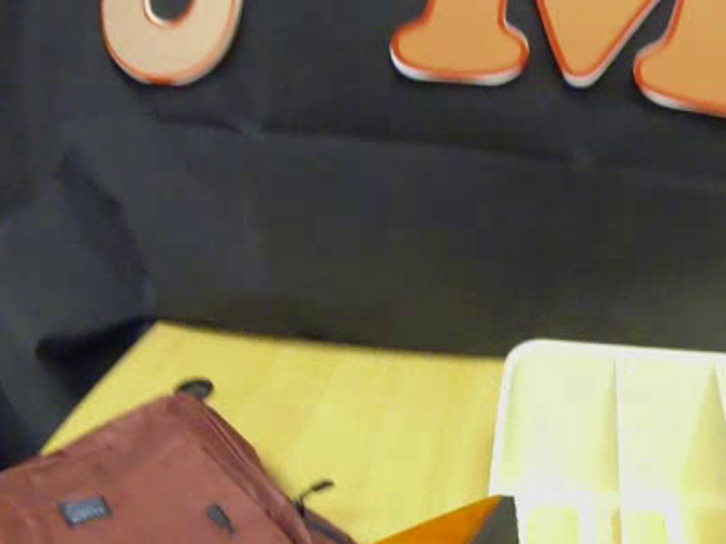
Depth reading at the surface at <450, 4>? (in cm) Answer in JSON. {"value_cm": 46.6}
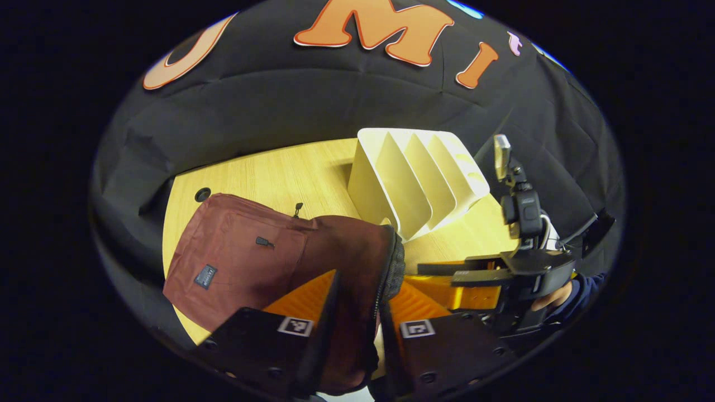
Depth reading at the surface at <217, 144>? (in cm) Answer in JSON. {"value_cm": 36.2}
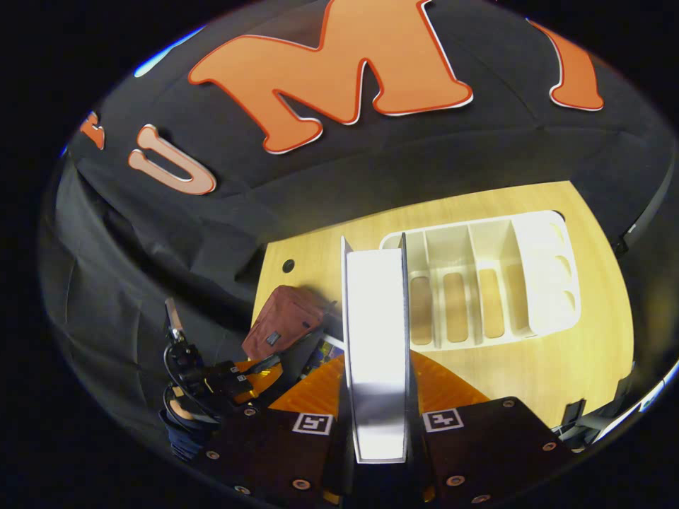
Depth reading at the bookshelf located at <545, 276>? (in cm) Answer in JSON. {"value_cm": 25.9}
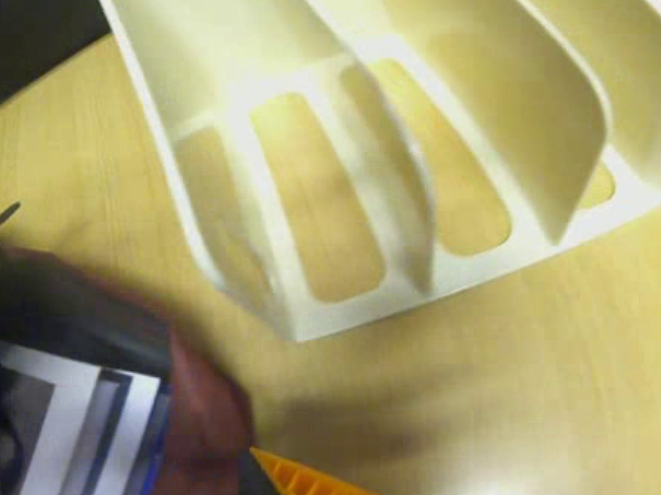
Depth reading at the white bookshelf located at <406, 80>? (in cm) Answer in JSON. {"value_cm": 32.9}
